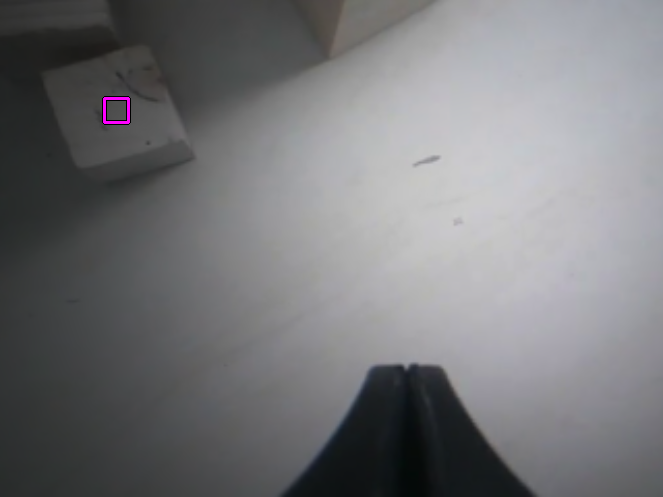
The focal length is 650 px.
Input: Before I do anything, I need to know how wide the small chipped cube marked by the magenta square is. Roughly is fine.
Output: 40 mm
